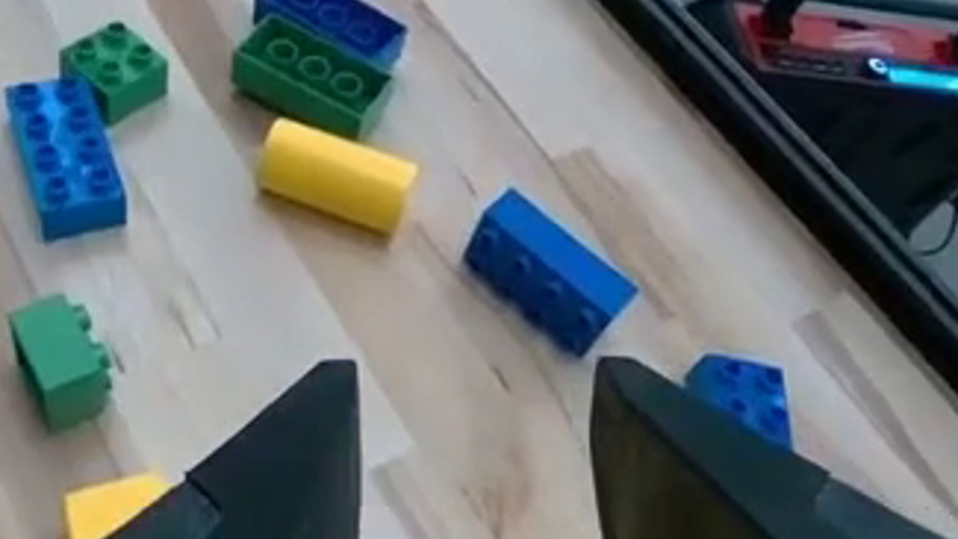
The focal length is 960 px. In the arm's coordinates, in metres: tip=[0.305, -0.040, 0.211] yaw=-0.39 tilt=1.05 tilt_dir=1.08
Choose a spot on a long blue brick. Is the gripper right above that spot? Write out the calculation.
Long blue brick: at (63, 157)
Spot straight below the gripper: below the image
Gap right in the image: about -0.101 m
Gap up in the image: about 0.198 m
Image right, in the arm's axes = (cos(yaw), sin(yaw)) = (cos(-0.39), sin(-0.39)) = (0.925, -0.380)
Image up, in the arm's axes = (-sin(yaw), cos(yaw)) = (0.380, 0.925)
Move = gap right * image right + gap up * image up = -0.101 * (0.925, -0.380) + 0.198 * (0.380, 0.925) = (-0.018, 0.222) m
Goal = tip + move = (0.305, -0.040) + (-0.018, 0.222) = (0.287, 0.182) m
Distance to move = sqrt((-0.018)^2 + 0.222^2) = 0.223 m
Lined up (within 0.02 m)? 0.223 >= 0.02, so no
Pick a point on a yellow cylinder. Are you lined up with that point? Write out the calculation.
Yellow cylinder: at (331, 172)
Spot straight below the gripper: below the image
Gap right in the image: about 0.003 m
Gap up in the image: about 0.204 m
Image right, in the arm's axes = (cos(yaw), sin(yaw)) = (cos(-0.39), sin(-0.39)) = (0.925, -0.380)
Image up, in the arm's axes = (-sin(yaw), cos(yaw)) = (0.380, 0.925)
Move = gap right * image right + gap up * image up = 0.003 * (0.925, -0.380) + 0.204 * (0.380, 0.925) = (0.080, 0.188) m
Goal = tip + move = (0.305, -0.040) + (0.080, 0.188) = (0.385, 0.148) m
Distance to move = sqrt(0.080^2 + 0.188^2) = 0.204 m
Lined up (within 0.02 m)? 0.204 >= 0.02, so no
